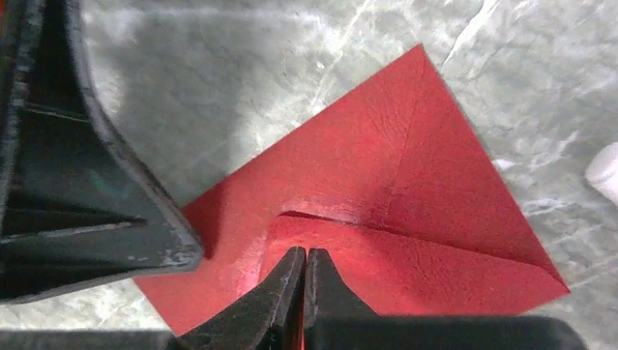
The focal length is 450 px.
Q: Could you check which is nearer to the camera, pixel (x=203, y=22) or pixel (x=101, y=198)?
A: Pixel (x=101, y=198).
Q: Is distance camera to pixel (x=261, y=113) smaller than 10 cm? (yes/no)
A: No.
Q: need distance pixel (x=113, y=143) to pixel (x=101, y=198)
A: 2.5 cm.
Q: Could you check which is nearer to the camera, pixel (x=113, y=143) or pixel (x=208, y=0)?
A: Pixel (x=113, y=143).
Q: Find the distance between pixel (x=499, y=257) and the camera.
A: 17.0 cm.
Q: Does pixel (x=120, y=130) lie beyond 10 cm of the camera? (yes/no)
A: Yes.
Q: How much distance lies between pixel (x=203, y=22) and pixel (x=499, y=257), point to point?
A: 14.9 cm.
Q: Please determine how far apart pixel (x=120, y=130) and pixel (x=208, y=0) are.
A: 6.9 cm.
